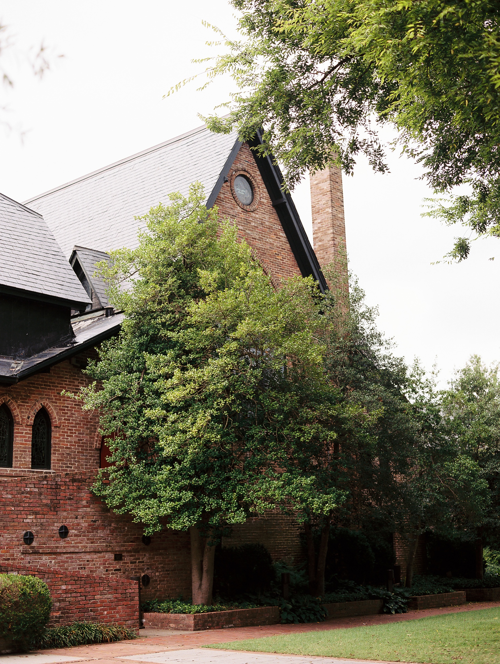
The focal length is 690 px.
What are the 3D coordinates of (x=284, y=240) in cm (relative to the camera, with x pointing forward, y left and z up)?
(2166, -109, 288)

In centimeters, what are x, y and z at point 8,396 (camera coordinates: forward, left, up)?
(1393, 491, -132)

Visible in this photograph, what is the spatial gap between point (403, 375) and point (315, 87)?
916 cm

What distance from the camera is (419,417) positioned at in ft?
61.4

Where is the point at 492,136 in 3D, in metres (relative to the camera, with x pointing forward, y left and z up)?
(9.41, -3.33, 2.69)

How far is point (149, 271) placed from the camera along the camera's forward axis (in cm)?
1465

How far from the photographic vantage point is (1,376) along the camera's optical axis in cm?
1330

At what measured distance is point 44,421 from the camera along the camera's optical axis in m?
14.8

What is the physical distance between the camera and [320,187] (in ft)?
84.1

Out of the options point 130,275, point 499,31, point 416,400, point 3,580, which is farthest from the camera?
point 416,400

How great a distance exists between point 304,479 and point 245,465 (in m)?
1.35

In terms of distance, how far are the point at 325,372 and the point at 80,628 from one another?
865cm

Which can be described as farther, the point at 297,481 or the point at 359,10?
the point at 297,481

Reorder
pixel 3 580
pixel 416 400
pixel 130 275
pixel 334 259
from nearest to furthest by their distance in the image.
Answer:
pixel 3 580 → pixel 130 275 → pixel 416 400 → pixel 334 259

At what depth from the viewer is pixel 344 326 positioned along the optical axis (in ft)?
60.5

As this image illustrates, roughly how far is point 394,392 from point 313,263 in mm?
5680

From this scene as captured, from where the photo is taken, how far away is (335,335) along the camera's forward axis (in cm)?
1838

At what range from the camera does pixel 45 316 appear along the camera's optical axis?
15.6 m

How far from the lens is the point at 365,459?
16812 mm

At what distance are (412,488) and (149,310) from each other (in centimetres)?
803

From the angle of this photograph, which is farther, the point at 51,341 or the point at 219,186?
the point at 219,186

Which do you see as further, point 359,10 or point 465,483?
point 465,483

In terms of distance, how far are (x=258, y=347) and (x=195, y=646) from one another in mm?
5584
